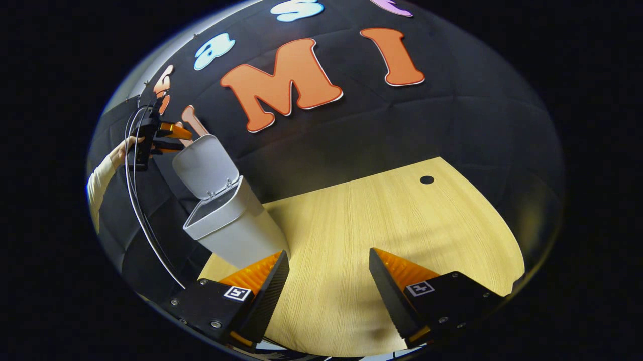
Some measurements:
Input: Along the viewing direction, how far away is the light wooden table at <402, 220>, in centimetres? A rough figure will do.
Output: 38 centimetres.
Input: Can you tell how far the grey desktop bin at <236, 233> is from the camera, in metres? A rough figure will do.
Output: 0.33 metres.
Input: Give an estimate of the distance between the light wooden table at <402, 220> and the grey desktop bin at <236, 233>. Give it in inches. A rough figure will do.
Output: 17 inches.
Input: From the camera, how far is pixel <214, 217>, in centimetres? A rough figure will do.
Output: 29 centimetres.
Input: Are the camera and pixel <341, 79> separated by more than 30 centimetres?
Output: Yes.
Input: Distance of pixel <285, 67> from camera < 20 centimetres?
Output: No.
